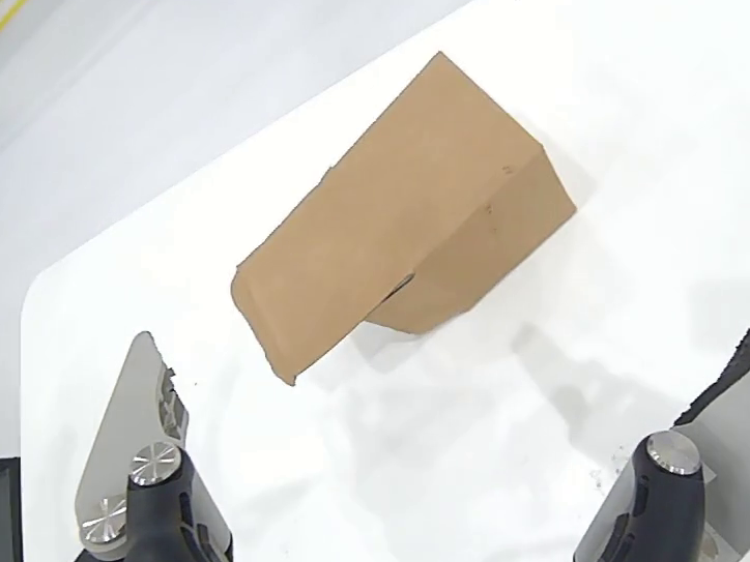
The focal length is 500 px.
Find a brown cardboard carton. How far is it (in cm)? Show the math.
Pixel: (443, 193)
Edges: (275, 373), (515, 123)
Size in pixels = √((515 − 275)² + (373 − 123)²) = 347 px
Actual size ≈ 16.8 cm
Distance from the camera = focal length × actual size ÷ size in pixels = 500 × 16.8 ÷ 347 = 24.2 cm
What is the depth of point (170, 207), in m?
0.46
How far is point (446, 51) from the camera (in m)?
0.34
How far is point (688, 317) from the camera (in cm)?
24.3
